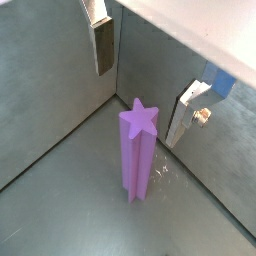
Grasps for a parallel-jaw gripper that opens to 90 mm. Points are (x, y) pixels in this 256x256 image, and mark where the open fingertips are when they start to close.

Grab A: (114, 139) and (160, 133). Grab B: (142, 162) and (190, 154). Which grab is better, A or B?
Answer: A

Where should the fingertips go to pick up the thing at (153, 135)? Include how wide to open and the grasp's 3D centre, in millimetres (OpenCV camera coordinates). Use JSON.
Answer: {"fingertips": [[111, 134], [163, 141]], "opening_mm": 63, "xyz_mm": [15, 8, 190]}

